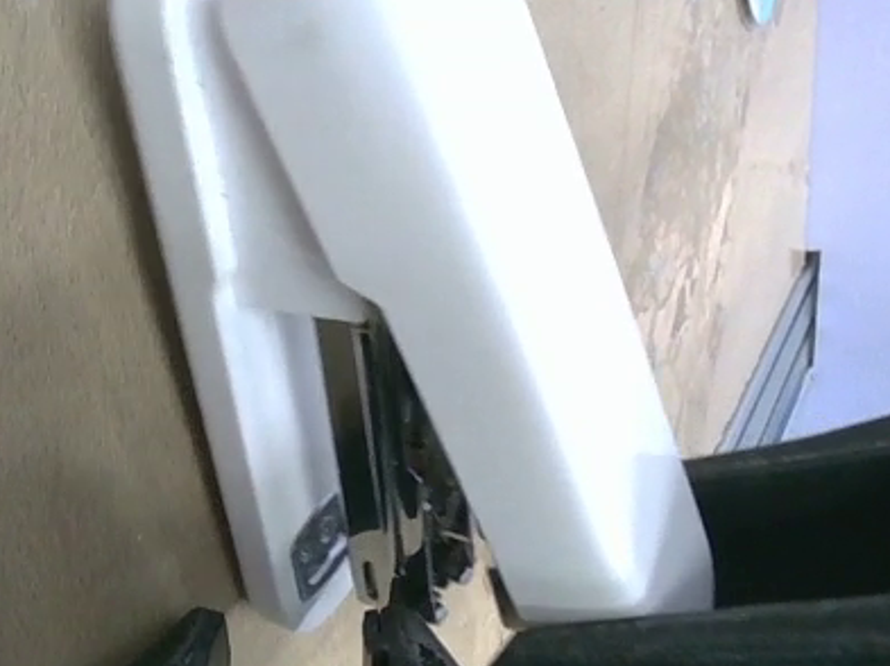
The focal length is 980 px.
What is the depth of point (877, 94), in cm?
53.6
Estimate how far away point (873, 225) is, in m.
0.572
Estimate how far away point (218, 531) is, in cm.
15.3
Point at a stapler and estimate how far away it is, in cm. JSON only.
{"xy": [413, 347], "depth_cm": 10.9}
